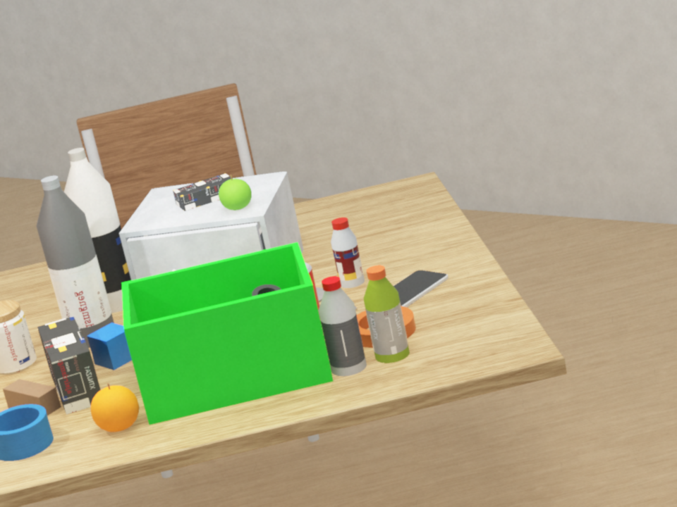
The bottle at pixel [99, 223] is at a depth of 2.9 m.
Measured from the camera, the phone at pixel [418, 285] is 2.8 m away.
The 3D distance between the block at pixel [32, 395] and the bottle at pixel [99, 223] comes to 0.4 m.
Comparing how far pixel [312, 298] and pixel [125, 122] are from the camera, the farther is pixel [125, 122].
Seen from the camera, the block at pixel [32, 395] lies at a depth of 2.6 m.
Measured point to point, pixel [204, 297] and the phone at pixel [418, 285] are 0.4 m apart.
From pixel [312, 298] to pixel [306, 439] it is 1.6 m.
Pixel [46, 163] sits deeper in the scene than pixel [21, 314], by 3.7 m.
